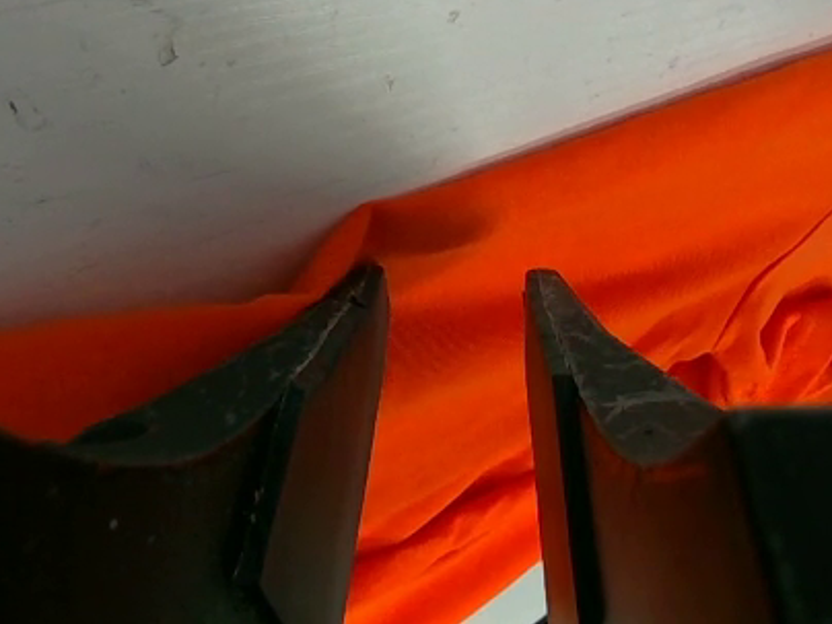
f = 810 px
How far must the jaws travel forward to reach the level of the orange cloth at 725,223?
2.2 inches

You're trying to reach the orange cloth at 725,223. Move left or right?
right

